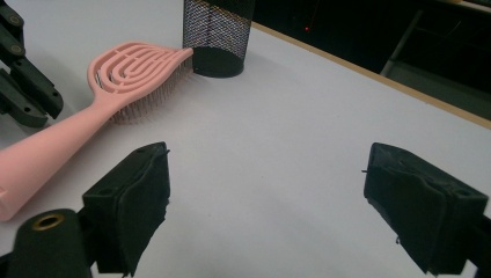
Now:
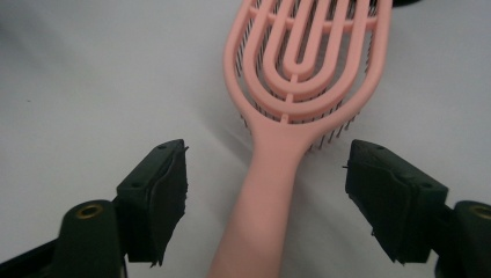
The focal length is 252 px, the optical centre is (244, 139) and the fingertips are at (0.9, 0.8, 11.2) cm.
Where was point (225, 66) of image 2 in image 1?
[89, 68]
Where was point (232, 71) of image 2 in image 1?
[92, 71]
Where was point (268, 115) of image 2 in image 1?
[107, 90]
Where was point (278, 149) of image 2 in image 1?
[105, 101]
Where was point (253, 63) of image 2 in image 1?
[106, 69]
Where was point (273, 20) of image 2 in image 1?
[126, 57]
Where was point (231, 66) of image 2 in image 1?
[92, 69]
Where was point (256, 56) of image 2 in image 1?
[109, 67]
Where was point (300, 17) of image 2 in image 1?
[142, 58]
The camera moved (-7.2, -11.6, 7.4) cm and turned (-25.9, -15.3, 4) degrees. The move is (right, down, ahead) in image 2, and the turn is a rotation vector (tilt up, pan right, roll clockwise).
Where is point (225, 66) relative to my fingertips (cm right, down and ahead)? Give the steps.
Match in image 1: (89, 68)
Lens distortion: small
Corrected for the turn = (89, 68) rotated by (25.9, 15.3, -4) degrees = (137, -51)
Parallax in y = -51 − 66 = -117 px
Pixels from centre = -51 − 139 = -190 px
Depth = (focal length × move down − pixels from centre × move ahead) / parallax = (252 × (-11.6) − (-190) × 7.4) / (-117) = (-2923.2 − (-1406)) / (-117) = -1517.2 / (-117) = 13.0 cm
Right of the camera = (x − centre x) × depth / focal length = (225 − 244) × 13.0 / 252 = -1.0 cm
Down from the camera = (y − centre y) × depth / focal length = (66 − 139) × 13.0 / 252 = -3.8 cm
Offset = (right, down, depth) − fingertips = (-1.0, -3.8, 13.0) − (0.9, 0.8, 11.2) = (-1.9, -4.6, 1.8) cm
Between the fingers? no
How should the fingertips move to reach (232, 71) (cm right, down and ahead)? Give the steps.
Match in image 1: (92, 71)
Lens distortion: small
Corrected for the turn = (92, 71) rotated by (25.9, 15.3, -4) degrees = (141, -48)
Parallax in y = -48 − 71 = -119 px
Pixels from centre = -48 − 139 = -187 px
Depth = (focal length × move down − pixels from centre × move ahead) / parallax = (252 × (-11.6) − (-187) × 7.4) / (-119) = (-2923.2 − (-1383.8)) / (-119) = -1539.4 / (-119) = 12.9 cm
Right of the camera = (x − centre x) × depth / focal length = (232 − 244) × 12.9 / 252 = -0.6 cm
Down from the camera = (y − centre y) × depth / focal length = (71 − 139) × 12.9 / 252 = -3.5 cm
Offset = (right, down, depth) − fingertips = (-0.6, -3.5, 12.9) − (0.9, 0.8, 11.2) = (-1.5, -4.3, 1.7) cm
Between the fingers? no
